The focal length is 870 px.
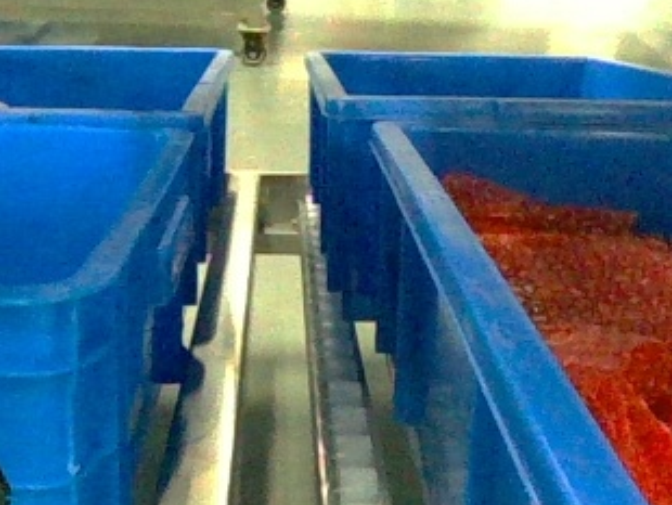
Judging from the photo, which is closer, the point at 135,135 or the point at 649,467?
the point at 649,467

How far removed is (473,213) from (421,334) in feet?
0.435

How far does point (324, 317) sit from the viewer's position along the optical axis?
697mm

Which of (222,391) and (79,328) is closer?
(79,328)

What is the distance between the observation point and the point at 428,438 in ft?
1.568

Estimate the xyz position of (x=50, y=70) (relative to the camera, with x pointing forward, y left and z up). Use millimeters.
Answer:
(1019, 338, 216)

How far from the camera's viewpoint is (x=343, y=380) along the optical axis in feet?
1.988

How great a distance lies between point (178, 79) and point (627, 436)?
0.810 m

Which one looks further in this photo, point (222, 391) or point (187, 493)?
point (222, 391)

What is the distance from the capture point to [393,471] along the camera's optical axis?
0.526 metres

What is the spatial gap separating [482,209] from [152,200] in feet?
0.845

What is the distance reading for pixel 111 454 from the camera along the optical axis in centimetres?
32.7

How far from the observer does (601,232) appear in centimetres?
60.2

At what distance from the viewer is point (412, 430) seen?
538 millimetres

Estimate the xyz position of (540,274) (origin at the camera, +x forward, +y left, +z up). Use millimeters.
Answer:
(528, -120, -14)

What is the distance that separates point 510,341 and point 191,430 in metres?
0.286

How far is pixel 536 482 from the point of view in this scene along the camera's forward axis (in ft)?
0.683
